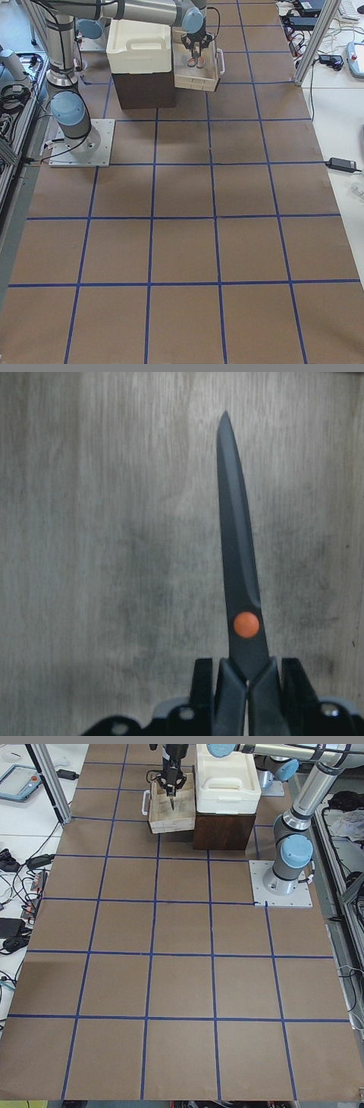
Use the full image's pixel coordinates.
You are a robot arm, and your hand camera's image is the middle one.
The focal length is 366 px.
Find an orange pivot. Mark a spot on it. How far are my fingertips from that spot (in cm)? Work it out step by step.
Where the fingertips would meet: pixel (247, 680), depth: about 16.0 cm
Orange pivot: pixel (245, 625), depth: about 14.1 cm
Forward = object depth - fingertip depth = 14.1 - 16.0 = -1.9 cm
Right of the fingertips: about -0.2 cm
Down from the fingertips: about -2.8 cm
Distance = sqrt(forward^2 + right^2 + down^2) = sqrt((-1.9)^2 + (-0.2)^2 + (-2.8)^2) = 3.4 cm
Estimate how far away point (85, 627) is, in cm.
18.3
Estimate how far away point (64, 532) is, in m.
0.175
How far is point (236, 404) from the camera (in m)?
0.182
